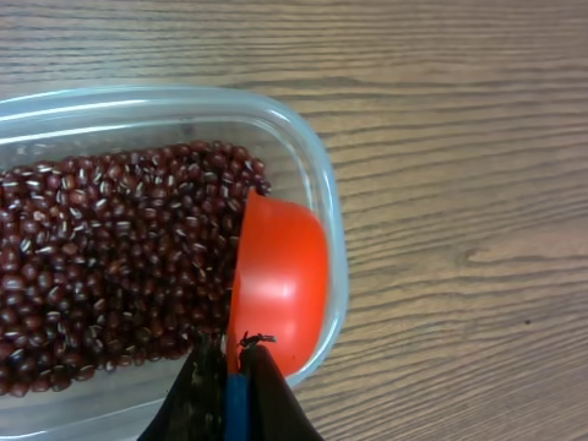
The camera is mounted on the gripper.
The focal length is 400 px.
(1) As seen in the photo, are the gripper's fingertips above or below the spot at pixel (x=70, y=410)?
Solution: above
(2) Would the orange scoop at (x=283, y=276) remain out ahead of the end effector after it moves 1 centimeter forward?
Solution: yes
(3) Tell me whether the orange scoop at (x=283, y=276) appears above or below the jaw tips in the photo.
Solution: above
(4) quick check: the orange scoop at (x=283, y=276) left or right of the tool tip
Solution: right
